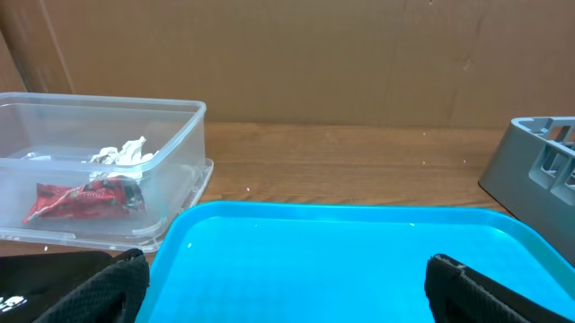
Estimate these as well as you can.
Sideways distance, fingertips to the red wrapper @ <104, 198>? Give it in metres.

0.188 left

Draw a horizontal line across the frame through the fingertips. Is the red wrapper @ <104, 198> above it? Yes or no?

yes

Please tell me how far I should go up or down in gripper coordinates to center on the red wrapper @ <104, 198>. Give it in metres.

0.092 down

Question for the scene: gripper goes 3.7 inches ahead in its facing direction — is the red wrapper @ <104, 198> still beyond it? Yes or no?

yes

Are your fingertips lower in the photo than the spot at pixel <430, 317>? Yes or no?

no

